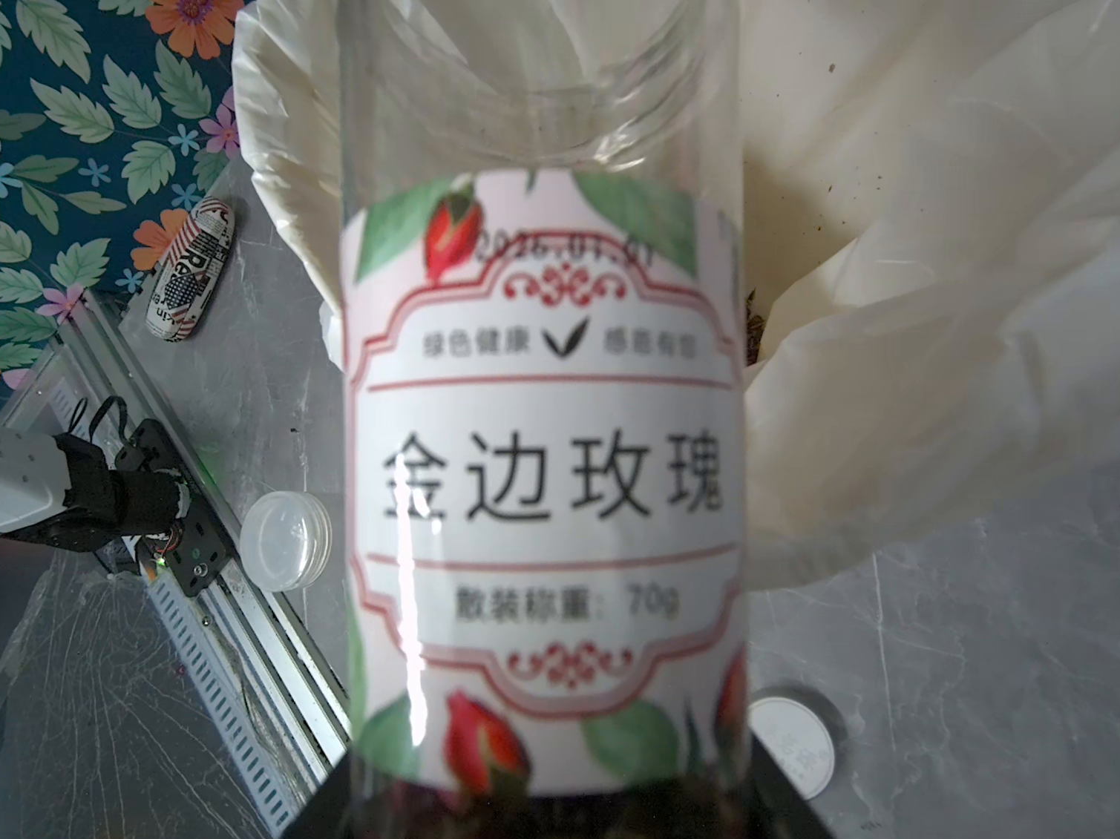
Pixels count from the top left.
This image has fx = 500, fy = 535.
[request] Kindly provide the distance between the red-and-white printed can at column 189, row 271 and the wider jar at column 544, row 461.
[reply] Looks like 66.7 centimetres.
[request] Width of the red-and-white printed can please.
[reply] Around 6.4 centimetres, I'd say.
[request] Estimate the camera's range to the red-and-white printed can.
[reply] I'd say 56.2 centimetres.
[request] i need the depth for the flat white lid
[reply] 35.1 centimetres.
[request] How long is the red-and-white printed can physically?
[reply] About 16.3 centimetres.
